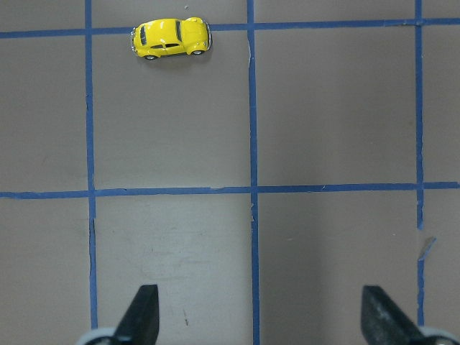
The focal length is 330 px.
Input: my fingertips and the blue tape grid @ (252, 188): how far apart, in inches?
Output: Approx. 13.1 inches.
